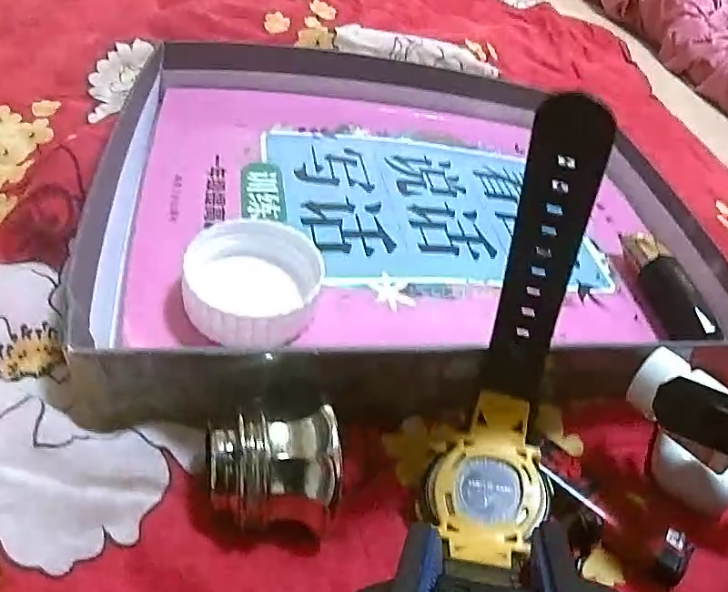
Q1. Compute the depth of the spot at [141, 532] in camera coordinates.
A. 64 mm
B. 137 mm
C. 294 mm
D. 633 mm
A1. B

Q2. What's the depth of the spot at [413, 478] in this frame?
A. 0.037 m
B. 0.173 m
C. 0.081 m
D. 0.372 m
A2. B

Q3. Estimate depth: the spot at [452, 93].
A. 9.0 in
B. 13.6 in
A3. B

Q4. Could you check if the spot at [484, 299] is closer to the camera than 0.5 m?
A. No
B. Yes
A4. B

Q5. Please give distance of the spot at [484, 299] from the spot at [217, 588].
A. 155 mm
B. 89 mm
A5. A

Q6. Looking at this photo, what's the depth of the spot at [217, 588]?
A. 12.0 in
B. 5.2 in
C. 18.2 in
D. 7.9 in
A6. B

